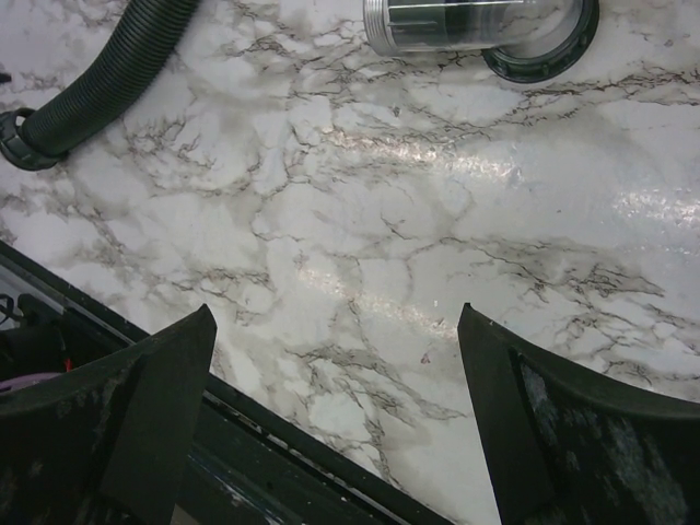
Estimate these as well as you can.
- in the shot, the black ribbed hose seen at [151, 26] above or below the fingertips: Above.
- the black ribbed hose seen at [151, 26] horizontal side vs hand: Left.
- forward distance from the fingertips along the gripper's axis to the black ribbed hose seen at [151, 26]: 0.334 m.
